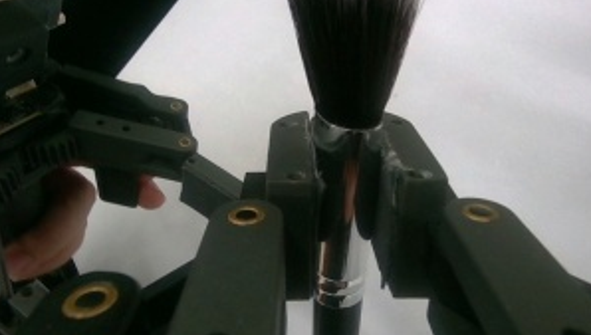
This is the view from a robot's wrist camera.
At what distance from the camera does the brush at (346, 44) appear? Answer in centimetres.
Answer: 8.2cm.
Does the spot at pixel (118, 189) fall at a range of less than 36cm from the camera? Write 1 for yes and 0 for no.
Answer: 1
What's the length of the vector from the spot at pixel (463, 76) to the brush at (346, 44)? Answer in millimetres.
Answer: That's roughly 164mm.
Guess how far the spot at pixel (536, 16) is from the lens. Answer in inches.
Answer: About 8.4in.
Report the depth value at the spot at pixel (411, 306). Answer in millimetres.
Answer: The camera is 186mm from the spot at pixel (411, 306).
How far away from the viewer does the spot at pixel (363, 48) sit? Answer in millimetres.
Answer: Somewhere near 82mm.
